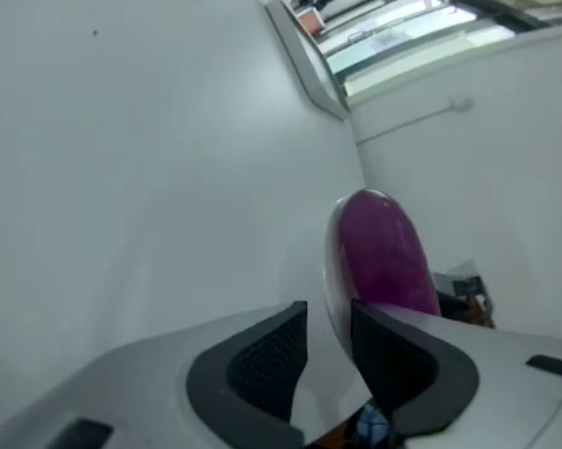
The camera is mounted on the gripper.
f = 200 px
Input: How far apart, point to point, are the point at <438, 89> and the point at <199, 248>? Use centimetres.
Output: 116.2 centimetres
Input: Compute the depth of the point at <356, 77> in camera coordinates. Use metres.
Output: 1.524 metres
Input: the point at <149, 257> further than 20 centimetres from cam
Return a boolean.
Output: false
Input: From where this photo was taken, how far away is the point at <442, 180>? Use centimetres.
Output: 57.6 centimetres
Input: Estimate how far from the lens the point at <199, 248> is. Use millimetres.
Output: 102 millimetres
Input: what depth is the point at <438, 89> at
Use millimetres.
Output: 669 millimetres
